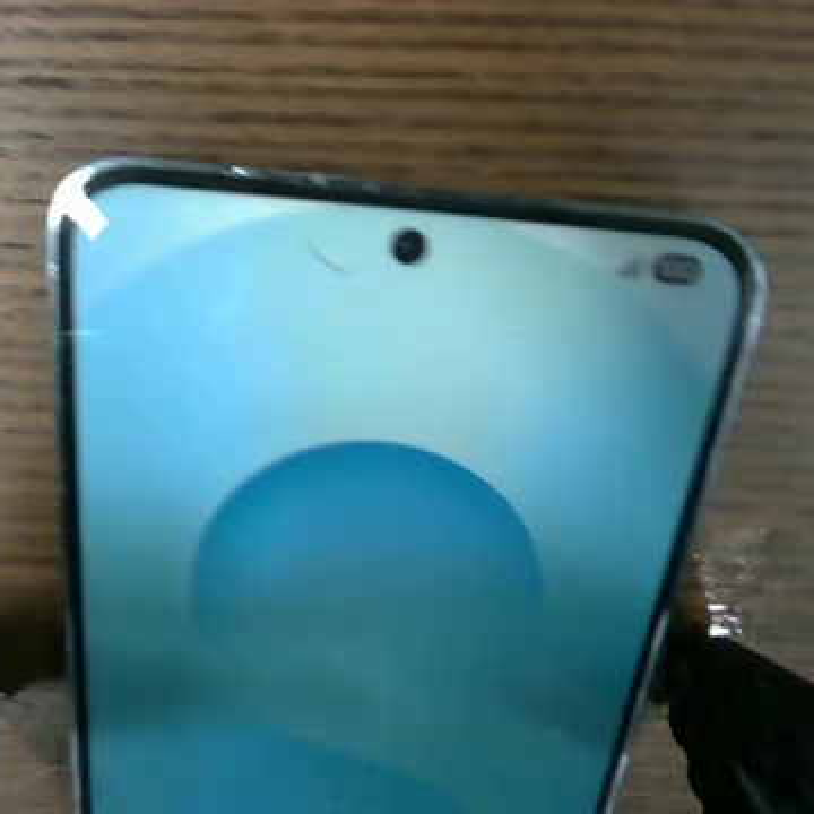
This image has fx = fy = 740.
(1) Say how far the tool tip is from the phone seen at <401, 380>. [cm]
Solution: approx 4 cm
